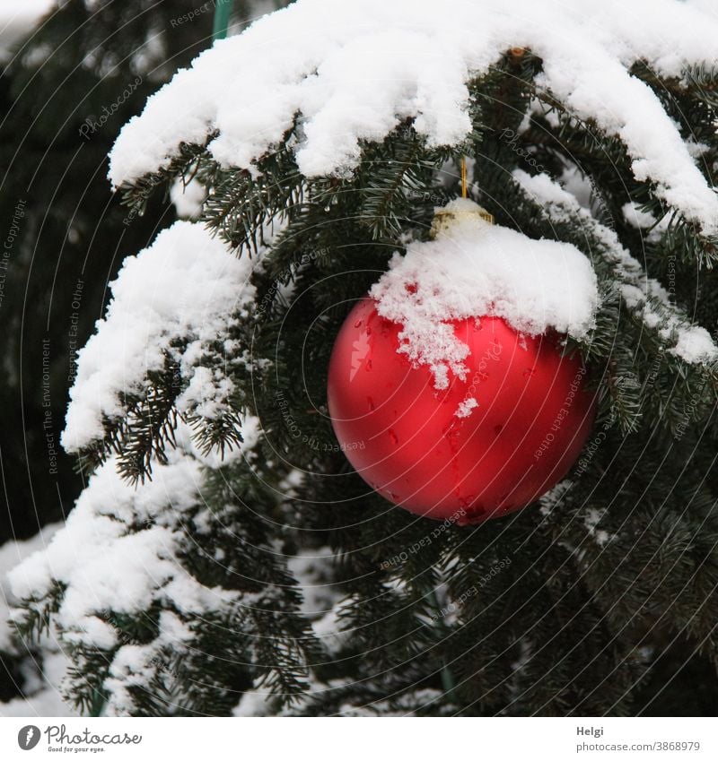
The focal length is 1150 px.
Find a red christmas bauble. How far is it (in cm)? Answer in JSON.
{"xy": [459, 419], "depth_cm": 41.6}
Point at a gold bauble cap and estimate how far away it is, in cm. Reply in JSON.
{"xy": [458, 215], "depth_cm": 44.4}
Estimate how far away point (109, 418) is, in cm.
45.7
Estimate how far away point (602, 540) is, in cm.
50.2
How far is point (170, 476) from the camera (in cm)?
56.0
